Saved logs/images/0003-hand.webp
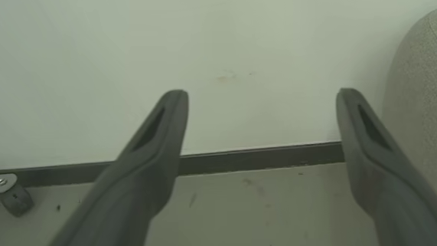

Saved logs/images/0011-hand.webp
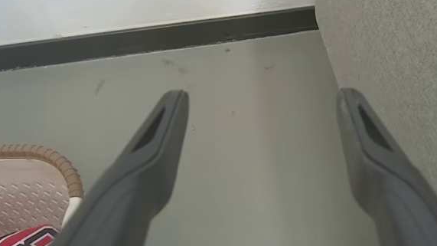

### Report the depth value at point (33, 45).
Approx. 629 mm

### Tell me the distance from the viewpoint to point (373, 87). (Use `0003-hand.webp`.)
Approx. 575 mm

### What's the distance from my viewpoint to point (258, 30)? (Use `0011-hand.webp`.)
Approx. 593 mm

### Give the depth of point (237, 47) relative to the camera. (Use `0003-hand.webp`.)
Approx. 572 mm

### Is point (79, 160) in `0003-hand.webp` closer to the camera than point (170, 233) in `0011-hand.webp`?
No

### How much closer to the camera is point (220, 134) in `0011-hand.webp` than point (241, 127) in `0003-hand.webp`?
153 mm

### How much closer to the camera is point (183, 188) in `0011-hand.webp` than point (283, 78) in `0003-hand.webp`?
103 mm

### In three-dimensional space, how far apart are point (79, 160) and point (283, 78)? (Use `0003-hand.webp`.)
Approx. 452 mm

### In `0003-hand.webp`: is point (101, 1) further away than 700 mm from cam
No

